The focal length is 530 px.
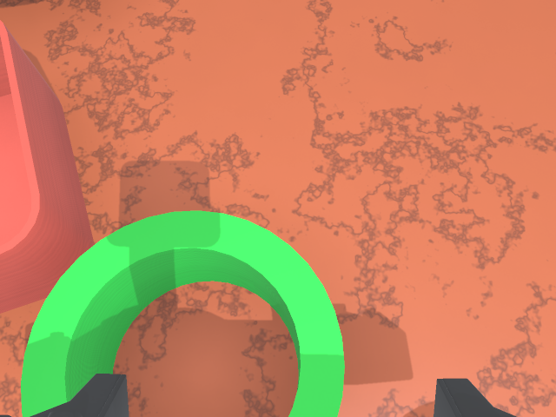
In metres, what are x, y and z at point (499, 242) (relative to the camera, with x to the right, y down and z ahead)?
(0.098, 0.015, 0.232)

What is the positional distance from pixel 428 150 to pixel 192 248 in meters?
0.128

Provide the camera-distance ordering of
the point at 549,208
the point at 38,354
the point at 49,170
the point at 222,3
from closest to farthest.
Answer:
1. the point at 38,354
2. the point at 49,170
3. the point at 549,208
4. the point at 222,3

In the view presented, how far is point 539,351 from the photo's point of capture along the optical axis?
0.705 feet

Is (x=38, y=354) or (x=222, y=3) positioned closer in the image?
(x=38, y=354)

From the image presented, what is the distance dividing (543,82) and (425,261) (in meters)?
0.115

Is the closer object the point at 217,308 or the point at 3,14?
the point at 217,308

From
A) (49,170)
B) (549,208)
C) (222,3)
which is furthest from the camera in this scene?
(222,3)

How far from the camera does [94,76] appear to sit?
27.0cm

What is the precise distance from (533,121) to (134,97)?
19.6 cm

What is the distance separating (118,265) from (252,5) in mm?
170

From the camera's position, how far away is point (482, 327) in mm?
219

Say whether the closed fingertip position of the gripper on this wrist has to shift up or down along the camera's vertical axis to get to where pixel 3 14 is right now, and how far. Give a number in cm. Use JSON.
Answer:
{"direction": "up", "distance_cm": 15.2}

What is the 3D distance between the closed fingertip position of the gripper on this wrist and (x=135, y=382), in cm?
10.7

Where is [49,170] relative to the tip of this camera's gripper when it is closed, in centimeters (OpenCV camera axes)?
(-9.0, -6.1, 7.8)

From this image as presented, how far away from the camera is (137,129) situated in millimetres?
258

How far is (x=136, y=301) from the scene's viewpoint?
0.213 meters

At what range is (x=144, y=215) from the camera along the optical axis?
24.1cm

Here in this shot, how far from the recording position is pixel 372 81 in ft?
0.869

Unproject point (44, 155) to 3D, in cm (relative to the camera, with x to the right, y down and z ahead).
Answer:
(-9.1, -2.1, 20.7)

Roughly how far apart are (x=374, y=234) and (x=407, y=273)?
22 millimetres

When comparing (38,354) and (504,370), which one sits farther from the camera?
(504,370)

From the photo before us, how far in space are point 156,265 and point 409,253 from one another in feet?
0.357

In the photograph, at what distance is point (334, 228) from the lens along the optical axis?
9.30 inches

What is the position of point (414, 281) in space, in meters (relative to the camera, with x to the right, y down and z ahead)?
(0.059, 0.031, 0.227)

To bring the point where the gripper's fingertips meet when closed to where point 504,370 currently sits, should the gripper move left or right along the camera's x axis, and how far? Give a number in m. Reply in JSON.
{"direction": "right", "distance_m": 0.090}

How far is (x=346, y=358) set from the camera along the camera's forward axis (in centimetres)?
21.6
